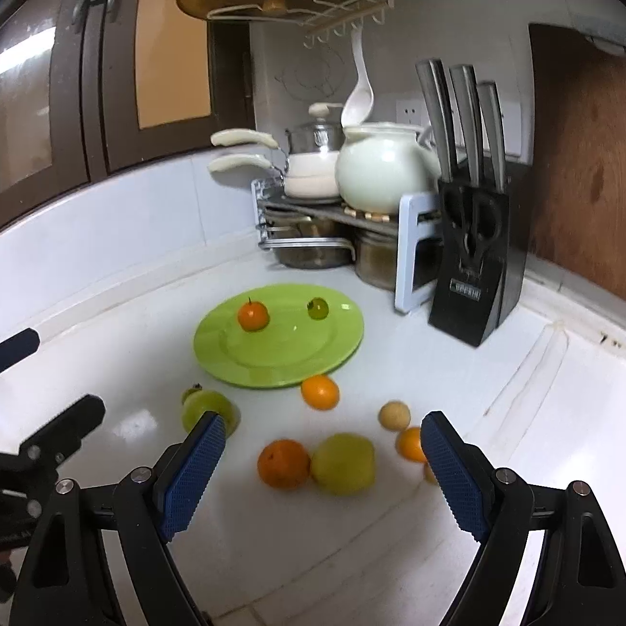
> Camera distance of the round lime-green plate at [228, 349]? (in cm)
36.3
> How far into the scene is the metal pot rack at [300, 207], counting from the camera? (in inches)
18.9
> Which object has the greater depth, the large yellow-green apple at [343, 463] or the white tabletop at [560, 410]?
white tabletop
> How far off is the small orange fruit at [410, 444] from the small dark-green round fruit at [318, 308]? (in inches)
9.0
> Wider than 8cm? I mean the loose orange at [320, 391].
no
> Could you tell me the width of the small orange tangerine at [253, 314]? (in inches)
1.6
